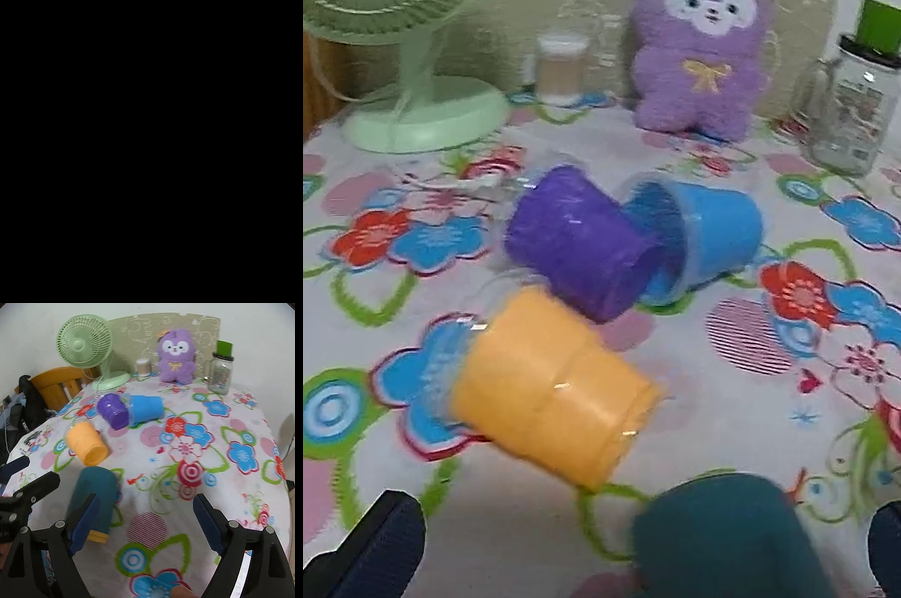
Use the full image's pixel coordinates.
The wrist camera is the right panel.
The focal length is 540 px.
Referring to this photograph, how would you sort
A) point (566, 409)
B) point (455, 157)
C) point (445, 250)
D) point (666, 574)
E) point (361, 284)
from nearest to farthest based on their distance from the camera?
point (666, 574) < point (566, 409) < point (361, 284) < point (445, 250) < point (455, 157)

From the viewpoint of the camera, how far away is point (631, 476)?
9.08 inches

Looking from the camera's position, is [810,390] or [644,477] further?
[810,390]

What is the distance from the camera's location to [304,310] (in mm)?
293

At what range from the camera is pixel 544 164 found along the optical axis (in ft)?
1.46

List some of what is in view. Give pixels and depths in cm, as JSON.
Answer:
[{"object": "purple cup", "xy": [577, 244], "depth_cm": 27.9}, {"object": "orange cup", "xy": [552, 397], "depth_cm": 19.7}, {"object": "flowered tablecloth", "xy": [856, 344], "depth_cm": 31.1}, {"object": "green lid", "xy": [883, 28], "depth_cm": 41.2}, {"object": "purple plush toy", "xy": [708, 38], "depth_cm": 46.5}, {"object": "small container", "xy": [558, 62], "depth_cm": 52.6}]

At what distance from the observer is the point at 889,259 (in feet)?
1.29

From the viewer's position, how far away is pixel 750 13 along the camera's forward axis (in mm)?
468

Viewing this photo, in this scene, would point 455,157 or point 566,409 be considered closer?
point 566,409

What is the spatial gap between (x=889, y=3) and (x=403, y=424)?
662mm

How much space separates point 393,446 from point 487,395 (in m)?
0.07

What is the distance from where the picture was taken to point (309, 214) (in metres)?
0.37

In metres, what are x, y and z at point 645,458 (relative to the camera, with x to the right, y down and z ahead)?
(0.019, 0.073, 0.239)

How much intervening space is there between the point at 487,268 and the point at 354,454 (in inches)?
5.84

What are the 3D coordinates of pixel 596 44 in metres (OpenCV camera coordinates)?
(-0.010, -0.289, 0.560)

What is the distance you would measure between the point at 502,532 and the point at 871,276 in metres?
0.32

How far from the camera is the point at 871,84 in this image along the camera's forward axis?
443 mm

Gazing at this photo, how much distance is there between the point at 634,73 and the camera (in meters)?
0.51
